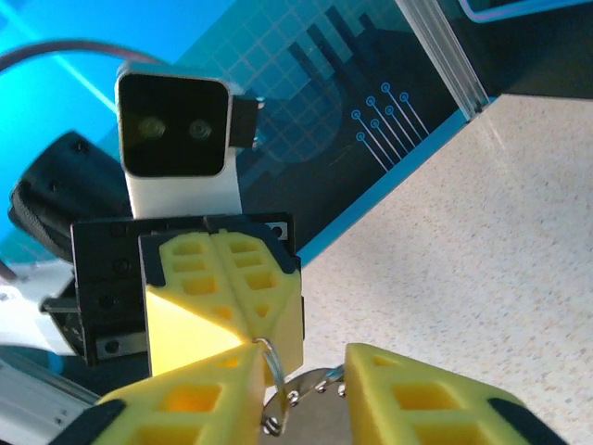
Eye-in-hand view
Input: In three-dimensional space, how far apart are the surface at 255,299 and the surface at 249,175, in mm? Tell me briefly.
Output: approx 598 millimetres
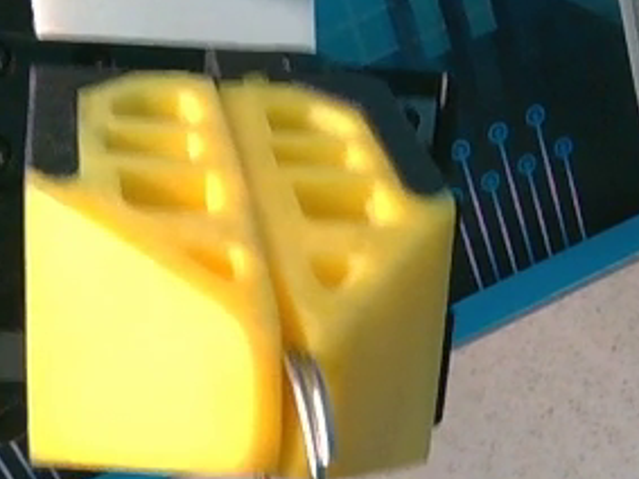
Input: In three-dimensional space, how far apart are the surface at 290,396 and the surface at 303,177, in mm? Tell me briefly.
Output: approx 36 millimetres
